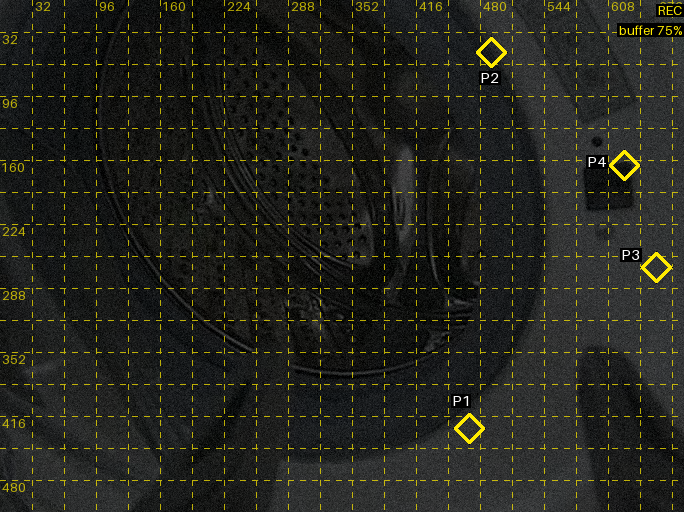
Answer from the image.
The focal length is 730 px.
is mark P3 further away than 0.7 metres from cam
No
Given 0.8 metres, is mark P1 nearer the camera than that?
Yes
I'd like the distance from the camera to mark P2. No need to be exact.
0.34 metres
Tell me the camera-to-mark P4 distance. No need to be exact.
0.33 metres
